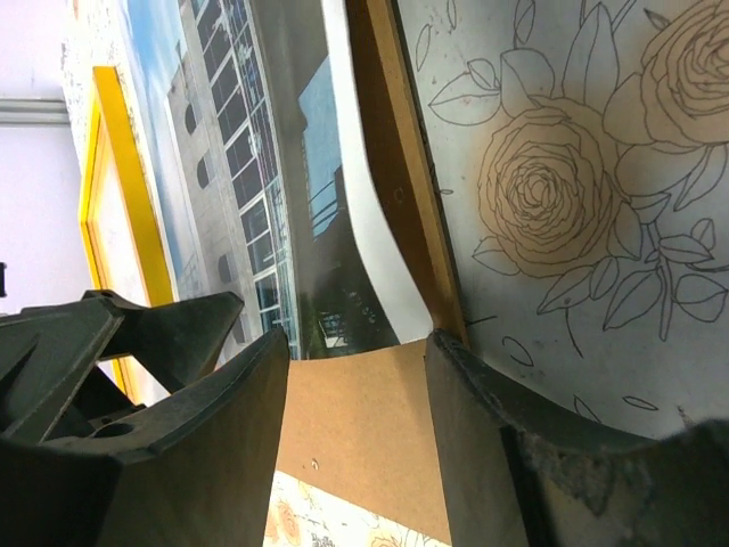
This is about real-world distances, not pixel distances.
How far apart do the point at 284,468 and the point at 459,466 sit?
193 millimetres

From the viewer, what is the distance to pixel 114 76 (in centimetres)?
45.1

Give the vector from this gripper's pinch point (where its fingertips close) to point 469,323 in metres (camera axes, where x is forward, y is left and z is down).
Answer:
(-0.004, -0.033, -0.005)

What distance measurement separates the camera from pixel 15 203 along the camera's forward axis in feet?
2.417

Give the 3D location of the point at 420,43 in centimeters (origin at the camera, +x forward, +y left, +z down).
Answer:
(14.3, -1.6, -6.6)

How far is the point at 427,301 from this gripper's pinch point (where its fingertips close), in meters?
0.025

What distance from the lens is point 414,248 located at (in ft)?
0.506

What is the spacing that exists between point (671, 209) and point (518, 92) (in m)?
0.045

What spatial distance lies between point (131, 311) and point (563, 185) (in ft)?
0.863

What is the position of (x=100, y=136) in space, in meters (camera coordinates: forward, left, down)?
(0.518, 0.280, -0.146)

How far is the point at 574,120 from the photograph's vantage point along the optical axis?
0.110m

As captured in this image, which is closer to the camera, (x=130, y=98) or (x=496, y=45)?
(x=496, y=45)

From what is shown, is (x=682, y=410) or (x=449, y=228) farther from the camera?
(x=449, y=228)

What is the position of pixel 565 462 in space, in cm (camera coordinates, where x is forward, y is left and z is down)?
(4.8, -2.0, 1.9)

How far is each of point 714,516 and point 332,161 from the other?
16.1 centimetres

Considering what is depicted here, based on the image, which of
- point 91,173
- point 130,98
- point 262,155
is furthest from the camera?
point 91,173

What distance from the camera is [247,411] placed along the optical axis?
0.316 ft

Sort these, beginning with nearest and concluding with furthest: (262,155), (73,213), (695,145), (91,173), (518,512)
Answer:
(518,512) < (695,145) < (262,155) < (91,173) < (73,213)

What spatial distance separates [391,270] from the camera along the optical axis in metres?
0.161

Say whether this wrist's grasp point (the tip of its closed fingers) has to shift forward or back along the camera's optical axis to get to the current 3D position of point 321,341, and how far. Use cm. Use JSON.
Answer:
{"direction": "forward", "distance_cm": 6.0}

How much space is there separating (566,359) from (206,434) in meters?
0.088

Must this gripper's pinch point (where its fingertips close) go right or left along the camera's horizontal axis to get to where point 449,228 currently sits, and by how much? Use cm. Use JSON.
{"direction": "right", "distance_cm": 2.7}

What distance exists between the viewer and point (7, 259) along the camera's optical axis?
71.2 centimetres

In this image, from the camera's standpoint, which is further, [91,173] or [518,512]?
[91,173]

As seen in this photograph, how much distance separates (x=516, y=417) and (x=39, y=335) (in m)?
0.189

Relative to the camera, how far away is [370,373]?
18.6cm

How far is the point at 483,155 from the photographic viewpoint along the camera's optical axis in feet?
0.433
